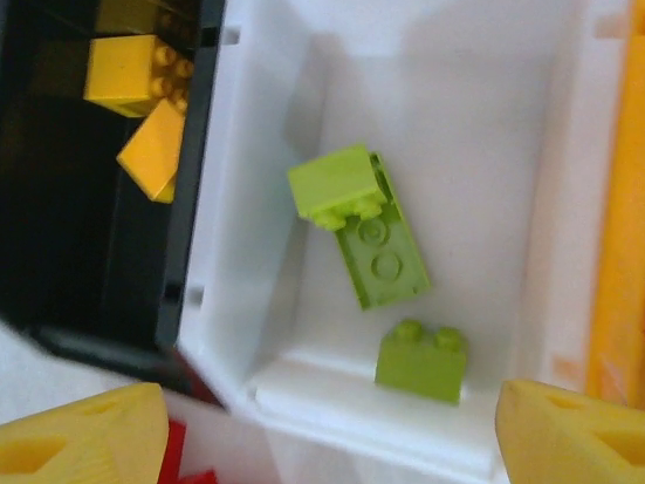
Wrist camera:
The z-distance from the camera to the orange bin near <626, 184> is 0.11m.
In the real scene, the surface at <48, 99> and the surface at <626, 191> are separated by 0.24m, point to point.
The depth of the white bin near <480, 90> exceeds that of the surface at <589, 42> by 0.08m.
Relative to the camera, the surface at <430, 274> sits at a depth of 0.20m.
